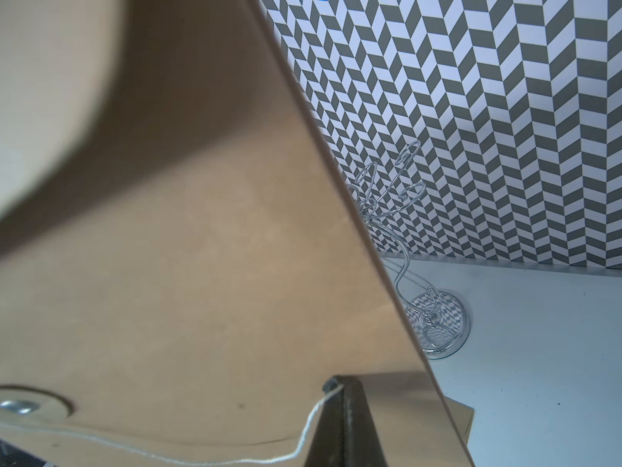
From this vantage point, how far off is point (579,449)? Reply in plain English. Somewhere near 31.3 cm.
3.9 cm — is point (367,294) closer than that to the camera? Answer yes or no. no
Tell me: point (101,433) or point (276,242), which is nearer the camera? Reply in plain English. That's point (276,242).
hey which is further back, point (439,81) or point (42,446)
Reply in plain English. Point (439,81).
Length of the straight line joining point (579,449) and point (367,294)? Reply in plain English. Around 47.7 cm, point to point.
For this image, determine the depth of point (34,379). Reply in plain English. Around 10.5 cm.
How much is the distance from point (276,242) to point (101,433)? Reply in plain English. Roughly 15.3 cm in a straight line.
